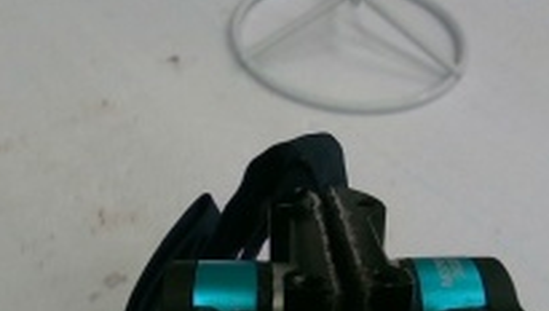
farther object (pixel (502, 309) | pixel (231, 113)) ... pixel (231, 113)
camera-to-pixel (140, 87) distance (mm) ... 309
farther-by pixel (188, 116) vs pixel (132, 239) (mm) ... 58
